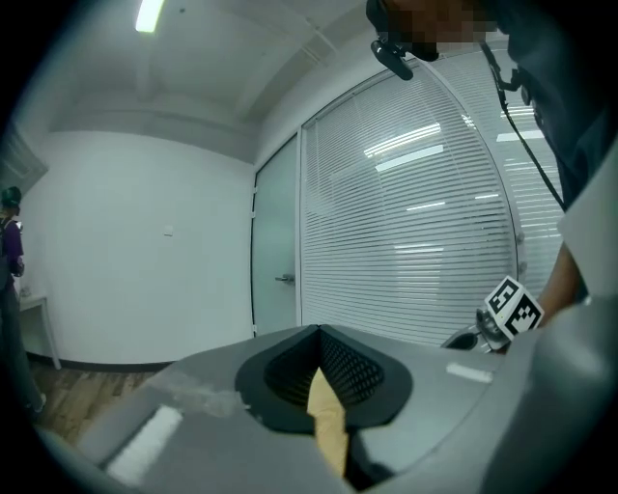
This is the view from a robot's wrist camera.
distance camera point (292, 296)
roughly 104.5 centimetres
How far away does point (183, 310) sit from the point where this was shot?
roughly 110.9 centimetres
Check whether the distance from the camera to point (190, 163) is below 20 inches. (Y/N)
N
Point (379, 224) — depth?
roughly 63.2 centimetres
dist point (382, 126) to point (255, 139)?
roughly 198.7 centimetres
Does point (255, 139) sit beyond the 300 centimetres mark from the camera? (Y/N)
N
